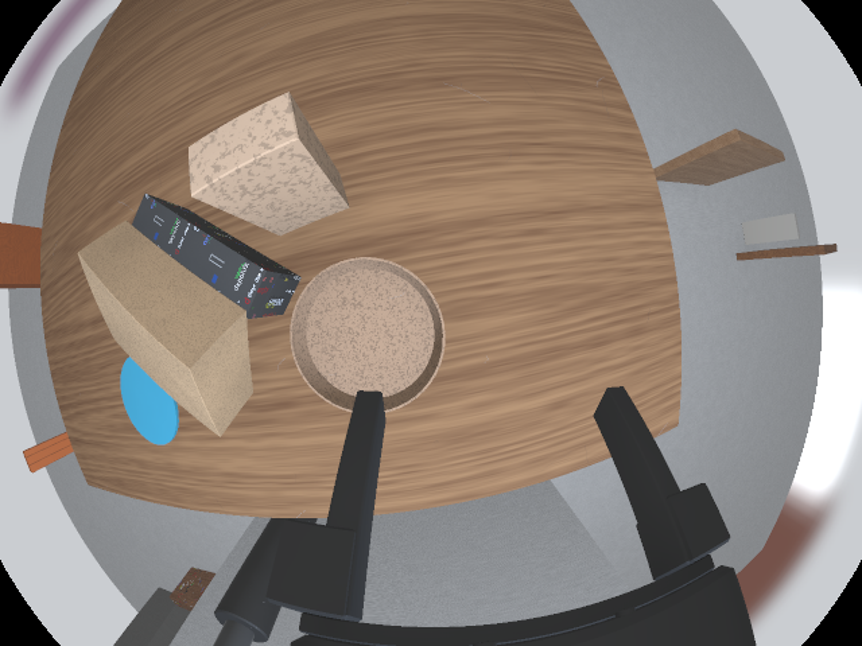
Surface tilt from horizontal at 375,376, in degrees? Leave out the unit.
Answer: 0
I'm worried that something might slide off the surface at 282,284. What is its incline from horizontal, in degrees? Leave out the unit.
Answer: 90
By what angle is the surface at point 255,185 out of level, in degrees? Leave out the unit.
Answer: 90
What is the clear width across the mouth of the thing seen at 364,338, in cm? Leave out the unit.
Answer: 10.2
